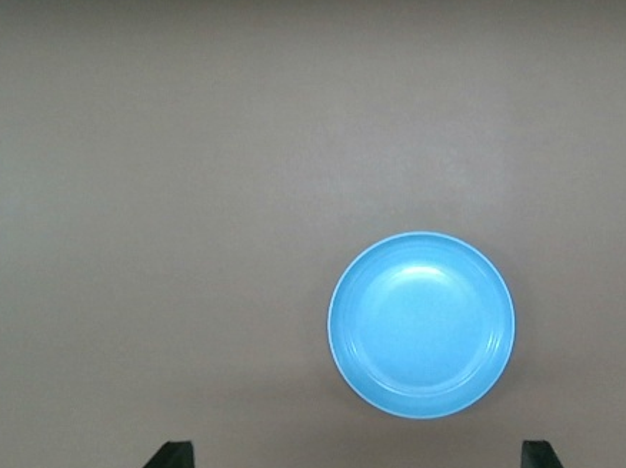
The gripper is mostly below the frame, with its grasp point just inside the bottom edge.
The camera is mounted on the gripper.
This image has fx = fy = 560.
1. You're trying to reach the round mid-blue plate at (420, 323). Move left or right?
Right
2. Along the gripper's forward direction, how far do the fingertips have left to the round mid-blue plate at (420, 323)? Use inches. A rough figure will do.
About 17 in
